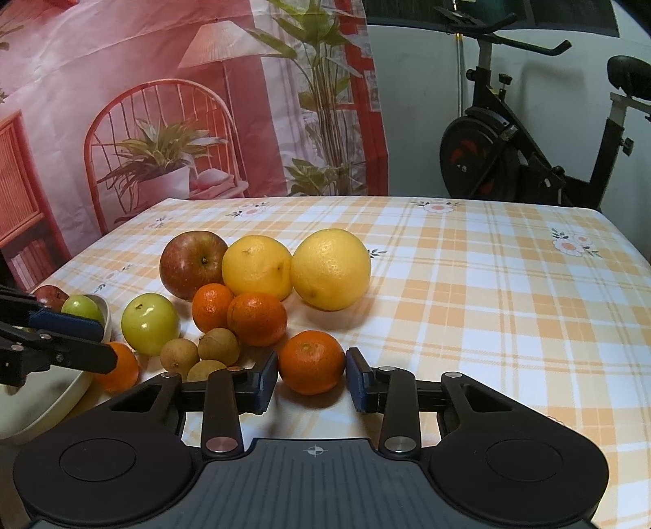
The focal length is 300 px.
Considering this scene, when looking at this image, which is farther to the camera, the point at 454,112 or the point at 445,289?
the point at 454,112

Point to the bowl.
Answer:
(61, 403)

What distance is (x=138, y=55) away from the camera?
1.594 feet

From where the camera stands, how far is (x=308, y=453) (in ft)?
0.17

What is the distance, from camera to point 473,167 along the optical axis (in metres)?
1.08

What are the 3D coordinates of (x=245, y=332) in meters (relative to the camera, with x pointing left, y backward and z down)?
(0.041, -0.184, 0.030)

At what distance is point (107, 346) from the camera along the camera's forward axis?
150 millimetres

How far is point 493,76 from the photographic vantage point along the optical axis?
838mm

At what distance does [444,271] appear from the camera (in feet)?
0.78

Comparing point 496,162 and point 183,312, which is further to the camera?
point 496,162

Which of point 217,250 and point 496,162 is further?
point 496,162

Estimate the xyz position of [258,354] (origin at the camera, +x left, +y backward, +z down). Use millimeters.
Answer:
(36, -195, 46)

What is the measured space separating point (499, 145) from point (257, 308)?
3.748 feet

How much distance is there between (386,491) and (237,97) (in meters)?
0.85

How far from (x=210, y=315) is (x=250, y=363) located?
1.69 inches

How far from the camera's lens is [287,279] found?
0.22 m

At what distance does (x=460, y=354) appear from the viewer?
16.4cm

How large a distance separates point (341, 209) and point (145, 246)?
30.1 centimetres

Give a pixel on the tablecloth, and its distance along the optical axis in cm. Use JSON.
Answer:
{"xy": [488, 305], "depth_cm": 19.2}

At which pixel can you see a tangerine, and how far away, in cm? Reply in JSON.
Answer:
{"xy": [311, 362], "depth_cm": 13.8}
